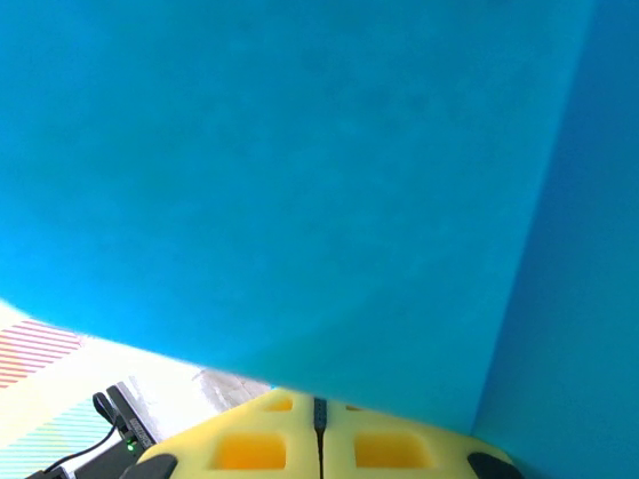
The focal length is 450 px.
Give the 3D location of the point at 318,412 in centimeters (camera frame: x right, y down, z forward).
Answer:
(0.0, 2.9, 7.5)

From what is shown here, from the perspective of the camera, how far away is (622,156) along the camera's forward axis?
1.53 inches

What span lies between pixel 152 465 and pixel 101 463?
0.445m

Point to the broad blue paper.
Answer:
(296, 153)

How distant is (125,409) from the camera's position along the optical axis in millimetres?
465

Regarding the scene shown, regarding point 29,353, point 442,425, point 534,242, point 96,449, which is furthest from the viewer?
point 29,353

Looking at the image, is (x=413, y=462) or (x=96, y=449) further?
(x=96, y=449)

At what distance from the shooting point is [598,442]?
0.052 metres

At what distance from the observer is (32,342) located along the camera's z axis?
643 millimetres

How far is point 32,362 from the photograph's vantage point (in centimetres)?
64.9

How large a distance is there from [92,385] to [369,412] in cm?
77.6

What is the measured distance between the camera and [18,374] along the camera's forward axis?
25.21 inches

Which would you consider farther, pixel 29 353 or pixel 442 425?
pixel 29 353

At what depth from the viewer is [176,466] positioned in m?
0.061

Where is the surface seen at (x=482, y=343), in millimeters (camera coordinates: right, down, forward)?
(22, 14, 61)

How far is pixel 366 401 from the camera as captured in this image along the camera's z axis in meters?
0.072

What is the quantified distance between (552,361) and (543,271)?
0.012m

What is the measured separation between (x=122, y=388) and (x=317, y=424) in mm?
472
